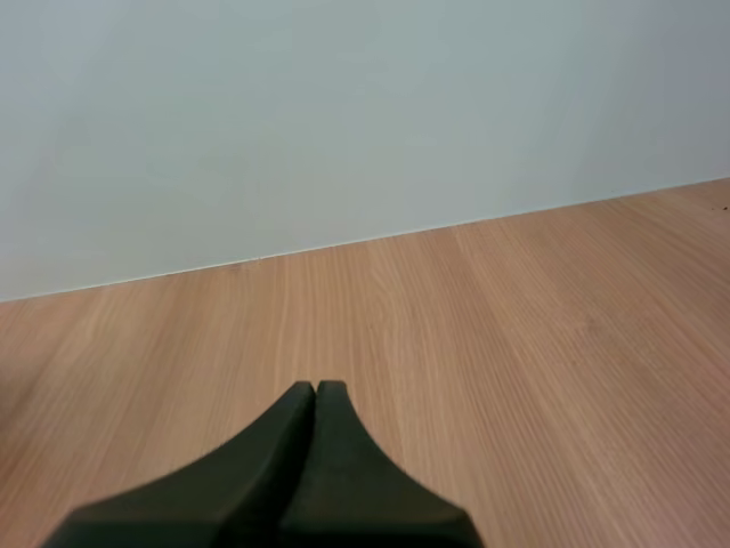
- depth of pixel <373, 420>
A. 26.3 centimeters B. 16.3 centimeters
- A
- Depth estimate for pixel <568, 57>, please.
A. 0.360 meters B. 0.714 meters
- A
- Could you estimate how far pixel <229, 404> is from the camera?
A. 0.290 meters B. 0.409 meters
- A
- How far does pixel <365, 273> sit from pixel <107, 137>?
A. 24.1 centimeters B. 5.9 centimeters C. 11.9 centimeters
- A
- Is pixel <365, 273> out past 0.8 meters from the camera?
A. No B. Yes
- A
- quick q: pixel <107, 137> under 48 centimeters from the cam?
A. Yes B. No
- A
